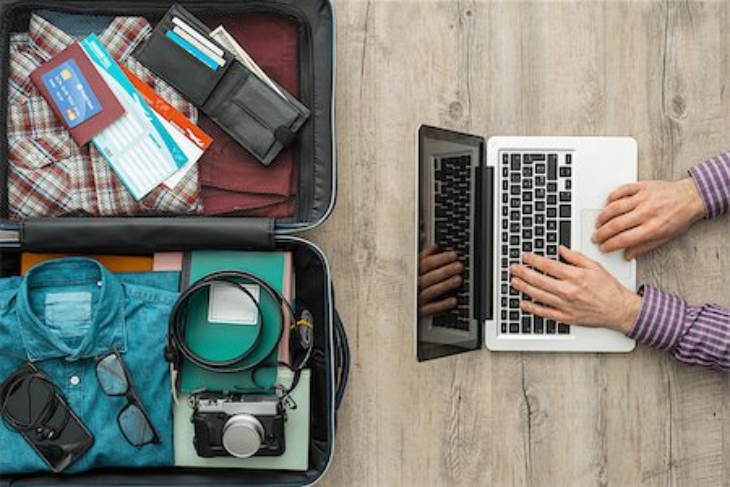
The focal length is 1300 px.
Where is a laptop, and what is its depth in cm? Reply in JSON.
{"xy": [513, 224], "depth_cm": 194.8}
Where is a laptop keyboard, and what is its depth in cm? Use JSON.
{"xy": [532, 228], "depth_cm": 194.8}
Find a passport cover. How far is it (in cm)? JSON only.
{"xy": [77, 93], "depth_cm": 188.8}
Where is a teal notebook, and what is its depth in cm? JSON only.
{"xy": [232, 320], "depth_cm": 186.2}
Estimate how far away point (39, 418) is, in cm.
184.8
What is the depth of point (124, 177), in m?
1.89
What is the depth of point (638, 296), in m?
1.95
